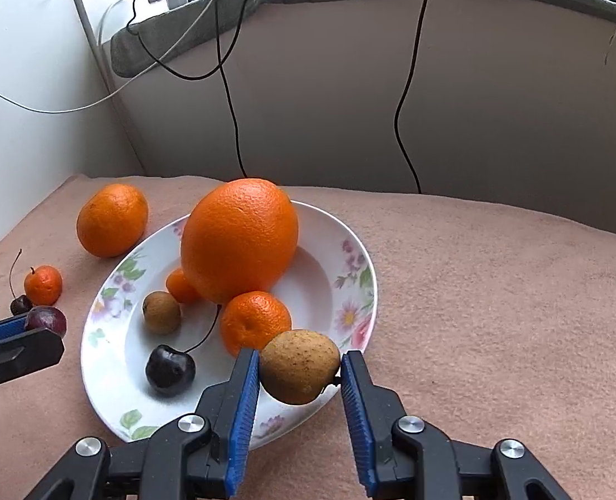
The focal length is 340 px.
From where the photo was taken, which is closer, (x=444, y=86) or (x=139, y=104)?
(x=444, y=86)

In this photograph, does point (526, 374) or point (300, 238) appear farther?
point (300, 238)

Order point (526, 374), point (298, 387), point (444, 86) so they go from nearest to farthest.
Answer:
1. point (298, 387)
2. point (526, 374)
3. point (444, 86)

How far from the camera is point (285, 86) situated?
0.376 meters

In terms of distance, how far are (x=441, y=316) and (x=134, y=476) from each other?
0.171m

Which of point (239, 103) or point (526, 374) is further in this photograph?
point (239, 103)

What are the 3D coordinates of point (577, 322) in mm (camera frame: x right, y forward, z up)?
(166, 158, -40)

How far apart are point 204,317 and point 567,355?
0.221m

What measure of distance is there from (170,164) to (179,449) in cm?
57.1

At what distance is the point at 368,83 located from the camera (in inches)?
13.36

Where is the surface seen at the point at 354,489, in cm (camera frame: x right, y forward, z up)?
(2.2, 12.3, -10.5)

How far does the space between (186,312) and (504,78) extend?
1.181ft

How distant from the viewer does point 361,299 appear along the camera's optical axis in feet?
0.549

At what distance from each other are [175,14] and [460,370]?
500 millimetres

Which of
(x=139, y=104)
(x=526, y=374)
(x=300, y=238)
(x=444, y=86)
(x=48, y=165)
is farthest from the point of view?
(x=139, y=104)

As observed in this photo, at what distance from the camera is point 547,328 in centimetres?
16.1

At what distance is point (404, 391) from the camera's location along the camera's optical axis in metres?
0.155

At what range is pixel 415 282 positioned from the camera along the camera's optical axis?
0.669 feet

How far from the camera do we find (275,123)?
417mm

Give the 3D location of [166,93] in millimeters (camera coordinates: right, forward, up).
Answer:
(-211, 450, 241)

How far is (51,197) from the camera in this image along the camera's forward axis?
0.423 metres

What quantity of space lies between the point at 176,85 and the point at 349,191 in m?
0.325

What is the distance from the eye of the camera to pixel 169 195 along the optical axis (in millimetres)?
335
